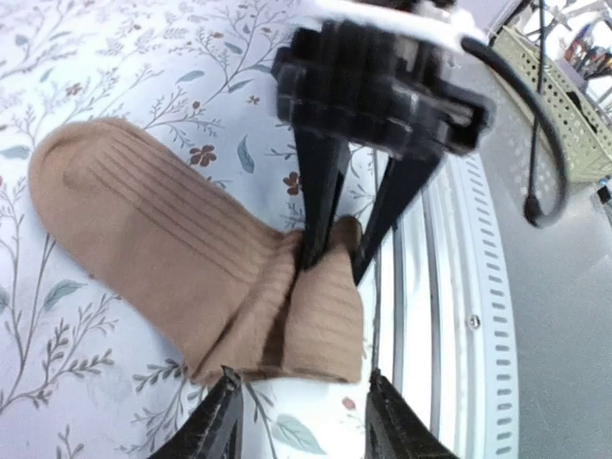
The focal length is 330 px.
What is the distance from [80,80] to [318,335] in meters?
0.245

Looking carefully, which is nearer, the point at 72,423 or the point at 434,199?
the point at 72,423

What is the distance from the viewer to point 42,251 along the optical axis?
13.5 centimetres

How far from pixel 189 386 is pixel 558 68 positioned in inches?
31.32

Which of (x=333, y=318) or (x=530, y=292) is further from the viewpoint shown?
(x=530, y=292)

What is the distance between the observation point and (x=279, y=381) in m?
0.148

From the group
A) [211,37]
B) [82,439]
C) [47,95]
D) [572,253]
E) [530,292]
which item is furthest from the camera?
[572,253]

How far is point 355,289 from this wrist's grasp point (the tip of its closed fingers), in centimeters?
6.6

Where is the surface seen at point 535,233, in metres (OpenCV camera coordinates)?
(0.242, 0.009, 0.280)

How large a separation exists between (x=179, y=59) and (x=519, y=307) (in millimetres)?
349

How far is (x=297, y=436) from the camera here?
0.449 feet

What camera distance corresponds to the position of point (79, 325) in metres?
0.128

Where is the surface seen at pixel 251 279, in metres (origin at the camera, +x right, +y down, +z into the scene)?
(-0.026, 0.028, 0.162)

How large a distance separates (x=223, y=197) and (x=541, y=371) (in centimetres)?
27.7

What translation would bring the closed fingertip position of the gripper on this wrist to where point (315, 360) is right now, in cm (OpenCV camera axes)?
(0.4, 0.4, 3.2)

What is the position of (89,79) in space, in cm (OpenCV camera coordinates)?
(-16.5, -11.2, 19.7)

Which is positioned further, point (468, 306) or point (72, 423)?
point (468, 306)

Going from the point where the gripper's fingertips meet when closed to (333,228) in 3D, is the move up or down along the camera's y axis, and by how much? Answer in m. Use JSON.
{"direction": "up", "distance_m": 0.050}

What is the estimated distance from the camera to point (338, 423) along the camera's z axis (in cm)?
14.6

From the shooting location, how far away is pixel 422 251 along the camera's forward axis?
21.7cm

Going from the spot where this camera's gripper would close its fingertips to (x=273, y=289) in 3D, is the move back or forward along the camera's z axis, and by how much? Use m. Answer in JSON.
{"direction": "forward", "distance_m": 0.061}

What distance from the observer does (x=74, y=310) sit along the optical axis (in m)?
0.130

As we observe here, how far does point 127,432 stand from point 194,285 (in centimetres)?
8.0

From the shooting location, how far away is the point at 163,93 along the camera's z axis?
21.2 cm

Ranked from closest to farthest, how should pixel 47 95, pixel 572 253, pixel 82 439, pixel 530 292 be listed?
pixel 82 439 < pixel 47 95 < pixel 530 292 < pixel 572 253

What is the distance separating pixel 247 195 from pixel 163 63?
0.143 meters

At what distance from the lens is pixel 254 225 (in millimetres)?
177
